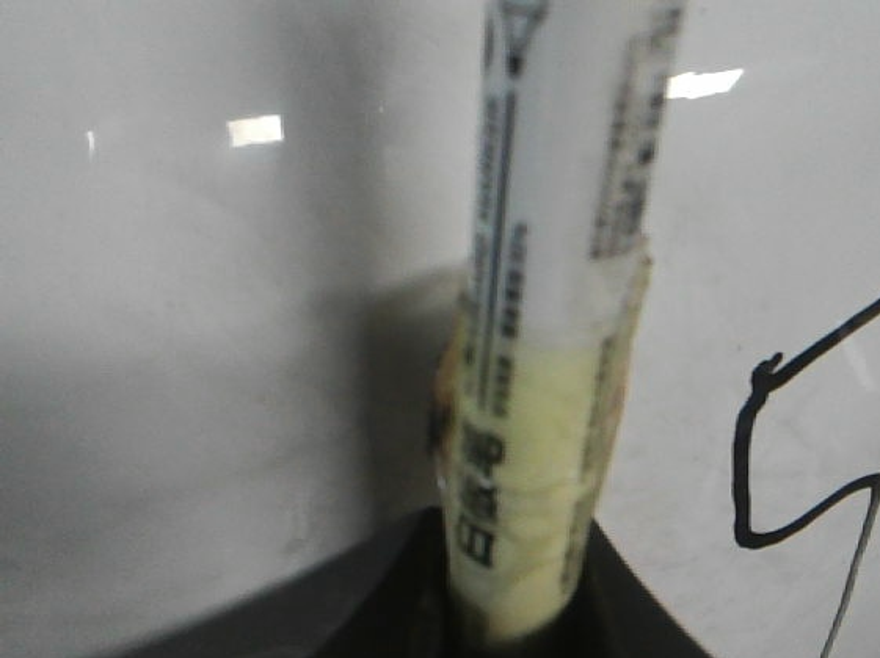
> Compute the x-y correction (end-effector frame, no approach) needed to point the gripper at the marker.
Right 5 millimetres, up 71 millimetres.
